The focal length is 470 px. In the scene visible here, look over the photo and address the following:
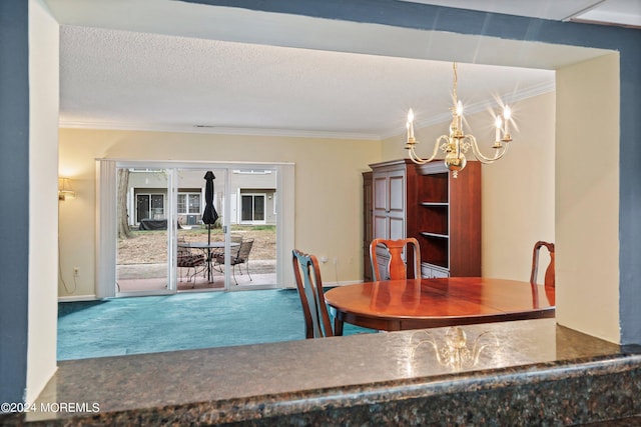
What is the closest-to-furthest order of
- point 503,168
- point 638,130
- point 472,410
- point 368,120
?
1. point 472,410
2. point 638,130
3. point 503,168
4. point 368,120

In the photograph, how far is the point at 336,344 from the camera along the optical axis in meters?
1.22

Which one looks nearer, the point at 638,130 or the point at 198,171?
the point at 638,130

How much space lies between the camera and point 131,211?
22.4 feet

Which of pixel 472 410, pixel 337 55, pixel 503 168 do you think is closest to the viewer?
pixel 472 410

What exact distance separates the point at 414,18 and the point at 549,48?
0.41 meters

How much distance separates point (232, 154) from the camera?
6.95 metres

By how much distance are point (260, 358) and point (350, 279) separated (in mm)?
6431

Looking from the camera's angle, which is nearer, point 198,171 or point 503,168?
point 503,168

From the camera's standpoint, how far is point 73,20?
103cm

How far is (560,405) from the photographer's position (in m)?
1.09

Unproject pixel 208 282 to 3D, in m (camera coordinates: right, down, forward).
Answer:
(-1.72, 1.07, 7.29)

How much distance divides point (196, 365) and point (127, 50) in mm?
2951

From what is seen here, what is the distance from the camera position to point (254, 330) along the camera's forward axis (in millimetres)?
4863

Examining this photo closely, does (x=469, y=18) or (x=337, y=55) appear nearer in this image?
(x=469, y=18)

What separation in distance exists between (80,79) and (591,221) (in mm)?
4201

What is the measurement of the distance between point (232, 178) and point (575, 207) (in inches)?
243

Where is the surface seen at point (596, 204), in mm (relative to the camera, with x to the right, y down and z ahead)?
(753, -25, 1289)

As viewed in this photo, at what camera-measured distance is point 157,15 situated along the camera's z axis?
102 cm

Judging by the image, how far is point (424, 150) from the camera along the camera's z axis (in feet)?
20.3

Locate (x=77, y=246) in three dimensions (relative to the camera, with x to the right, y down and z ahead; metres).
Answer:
(-3.31, 0.45, 6.44)

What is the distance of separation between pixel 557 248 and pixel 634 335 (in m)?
0.31

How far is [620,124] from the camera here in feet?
4.08
